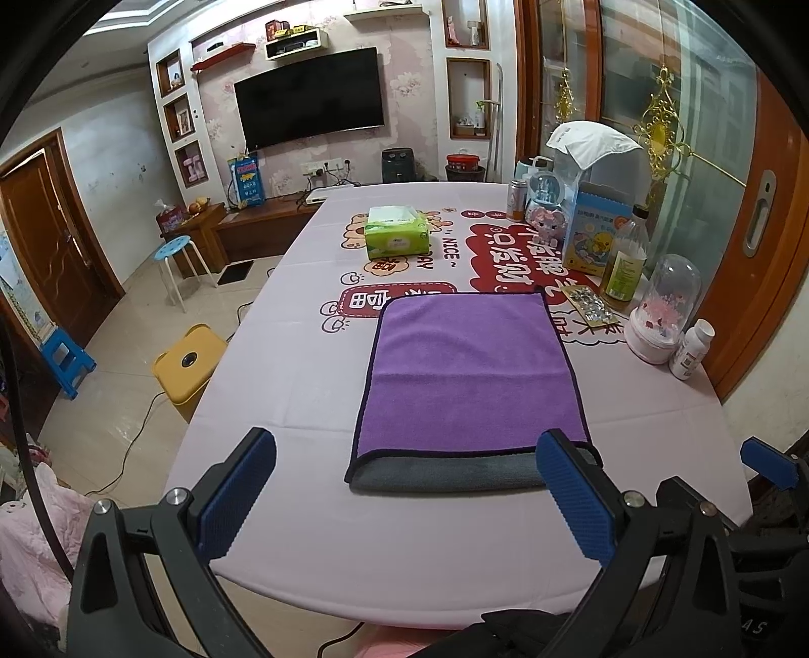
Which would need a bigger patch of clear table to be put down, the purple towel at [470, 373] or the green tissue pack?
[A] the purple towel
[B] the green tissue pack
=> [A]
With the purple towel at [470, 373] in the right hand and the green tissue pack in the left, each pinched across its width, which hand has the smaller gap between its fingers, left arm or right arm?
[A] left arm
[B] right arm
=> [A]
